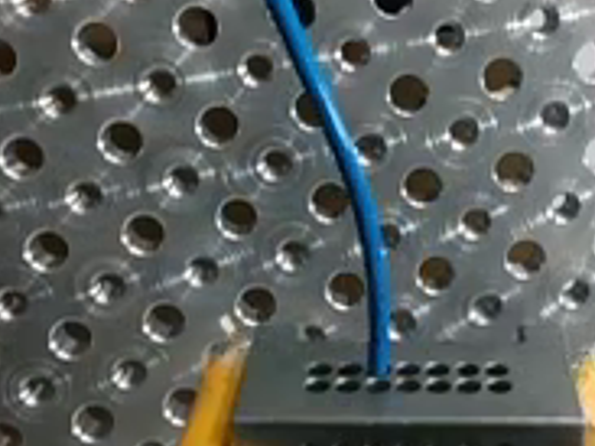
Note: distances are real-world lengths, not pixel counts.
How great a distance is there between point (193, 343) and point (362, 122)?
0.200ft

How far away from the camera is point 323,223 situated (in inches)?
8.27

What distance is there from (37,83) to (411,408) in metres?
0.120

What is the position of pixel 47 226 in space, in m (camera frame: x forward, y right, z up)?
(0.211, -0.052, -0.001)

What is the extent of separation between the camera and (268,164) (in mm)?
210

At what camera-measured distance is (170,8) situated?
20.0 cm

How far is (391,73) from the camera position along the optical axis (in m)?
0.203

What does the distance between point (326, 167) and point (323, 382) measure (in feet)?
0.297

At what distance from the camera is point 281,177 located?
208 millimetres

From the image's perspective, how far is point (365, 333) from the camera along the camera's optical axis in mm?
217

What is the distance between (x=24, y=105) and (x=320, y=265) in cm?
6.8

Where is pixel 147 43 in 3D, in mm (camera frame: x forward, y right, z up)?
(202, -30, 36)

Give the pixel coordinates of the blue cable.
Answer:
(330, 112)

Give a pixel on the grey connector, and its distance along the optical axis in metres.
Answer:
(411,405), 0.116 metres

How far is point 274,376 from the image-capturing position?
125mm

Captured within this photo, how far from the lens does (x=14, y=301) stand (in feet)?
0.706
